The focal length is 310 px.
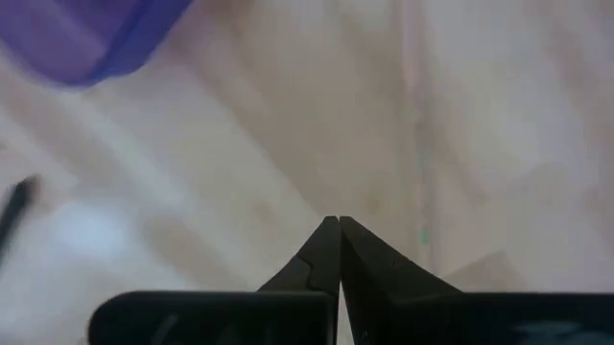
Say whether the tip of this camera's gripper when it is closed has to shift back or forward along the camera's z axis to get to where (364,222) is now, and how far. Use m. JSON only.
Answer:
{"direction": "forward", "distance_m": 0.070}

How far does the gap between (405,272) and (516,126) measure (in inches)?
4.83

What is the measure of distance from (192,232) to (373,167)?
0.395 ft

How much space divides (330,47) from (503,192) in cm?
11.5

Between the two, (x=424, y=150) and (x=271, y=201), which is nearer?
(x=424, y=150)

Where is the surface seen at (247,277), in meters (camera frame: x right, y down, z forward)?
(-0.039, 0.068, 0.205)

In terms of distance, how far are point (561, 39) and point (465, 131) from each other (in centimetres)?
5.3

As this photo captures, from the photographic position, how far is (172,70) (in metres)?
0.16

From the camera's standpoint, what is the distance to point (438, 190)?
16.5cm

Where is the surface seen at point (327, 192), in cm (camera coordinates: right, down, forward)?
(1.1, 1.0, 17.5)

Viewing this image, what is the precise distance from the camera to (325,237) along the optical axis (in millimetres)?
85

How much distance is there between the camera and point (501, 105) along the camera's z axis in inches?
5.74

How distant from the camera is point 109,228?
206 mm

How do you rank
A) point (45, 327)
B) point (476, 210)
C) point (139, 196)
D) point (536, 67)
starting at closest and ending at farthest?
point (536, 67), point (476, 210), point (139, 196), point (45, 327)

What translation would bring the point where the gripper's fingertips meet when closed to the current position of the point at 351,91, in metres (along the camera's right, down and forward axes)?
(0.011, -0.059, 0.044)

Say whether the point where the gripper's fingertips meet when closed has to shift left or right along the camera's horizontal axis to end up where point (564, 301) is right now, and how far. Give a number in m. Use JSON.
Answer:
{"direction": "right", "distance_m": 0.019}

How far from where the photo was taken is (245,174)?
178 millimetres

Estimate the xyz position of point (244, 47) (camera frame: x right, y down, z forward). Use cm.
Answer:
(-3.1, -6.2, 15.2)

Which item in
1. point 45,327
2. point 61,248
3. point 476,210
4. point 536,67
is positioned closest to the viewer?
point 536,67

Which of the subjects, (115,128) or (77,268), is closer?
(115,128)

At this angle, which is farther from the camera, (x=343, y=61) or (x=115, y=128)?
(x=115, y=128)

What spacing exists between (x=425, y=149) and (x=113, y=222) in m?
0.20

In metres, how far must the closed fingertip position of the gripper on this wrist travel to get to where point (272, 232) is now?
0.09

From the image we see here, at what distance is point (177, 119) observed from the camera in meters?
0.17

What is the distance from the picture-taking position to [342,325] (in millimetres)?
210

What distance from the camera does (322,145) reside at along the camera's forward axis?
0.17 m

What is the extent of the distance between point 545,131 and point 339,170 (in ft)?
0.33
